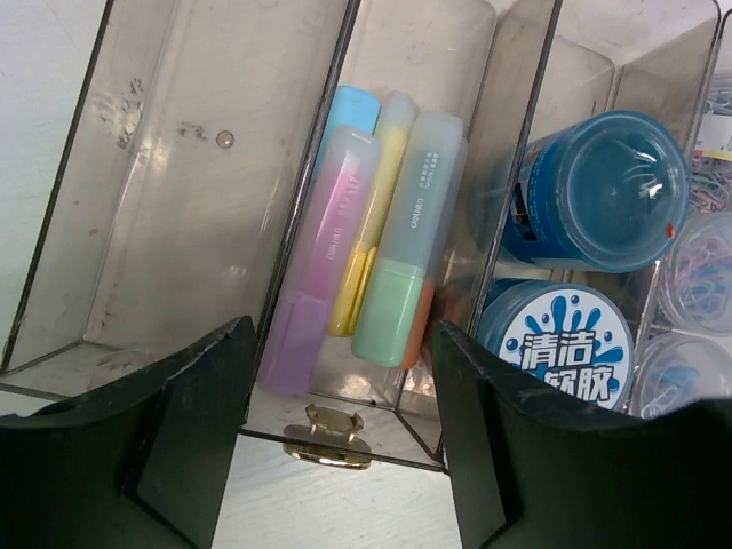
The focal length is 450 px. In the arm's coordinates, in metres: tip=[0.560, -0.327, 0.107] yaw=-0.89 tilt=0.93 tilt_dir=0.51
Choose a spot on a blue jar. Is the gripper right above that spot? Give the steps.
Blue jar: at (601, 188)
Spot straight below the gripper: (321, 320)
Gap right in the picture ≈ 0.102 m
Gap up in the picture ≈ 0.053 m
Picture right, in the arm's axes = (cos(yaw), sin(yaw)) = (cos(-0.89), sin(-0.89)) = (0.629, -0.777)
Picture up, in the arm's axes = (-sin(yaw), cos(yaw)) = (0.777, 0.629)
Move = gap right * picture right + gap up * picture up = 0.102 * (0.629, -0.777) + 0.053 * (0.777, 0.629) = (0.105, -0.046) m
Target = tip + move = (0.560, -0.327) + (0.105, -0.046) = (0.665, -0.373) m
Distance to move = sqrt(0.105^2 + (-0.046)^2) = 0.115 m
Lined up (within 0.02 m)? 0.115 >= 0.02, so no
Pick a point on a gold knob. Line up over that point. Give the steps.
Gold knob: at (326, 439)
Spot straight below the gripper: (321, 320)
Gap right in the picture ≈ -0.001 m
Gap up in the picture ≈ -0.044 m
Picture right, in the arm's axes = (cos(yaw), sin(yaw)) = (cos(-0.89), sin(-0.89)) = (0.629, -0.777)
Picture up, in the arm's axes = (-sin(yaw), cos(yaw)) = (0.777, 0.629)
Move = gap right * picture right + gap up * picture up = -0.001 * (0.629, -0.777) + (-0.044) * (0.777, 0.629) = (-0.035, -0.027) m
Target = tip + move = (0.560, -0.327) + (-0.035, -0.027) = (0.525, -0.354) m
Distance to move = sqrt((-0.035)^2 + (-0.027)^2) = 0.044 m
Lined up already (within 0.02 m)? 0.044 >= 0.02, so no
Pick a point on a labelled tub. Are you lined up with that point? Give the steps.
Labelled tub: at (561, 349)
Spot straight below the gripper: (321, 320)
Gap right in the picture ≈ 0.086 m
Gap up in the picture ≈ -0.009 m
Picture right, in the arm's axes = (cos(yaw), sin(yaw)) = (cos(-0.89), sin(-0.89)) = (0.629, -0.777)
Picture up, in the arm's axes = (-sin(yaw), cos(yaw)) = (0.777, 0.629)
Move = gap right * picture right + gap up * picture up = 0.086 * (0.629, -0.777) + (-0.009) * (0.777, 0.629) = (0.047, -0.072) m
Target = tip + move = (0.560, -0.327) + (0.047, -0.072) = (0.607, -0.399) m
Distance to move = sqrt(0.047^2 + (-0.072)^2) = 0.086 m
Lined up (within 0.02 m)? 0.086 >= 0.02, so no
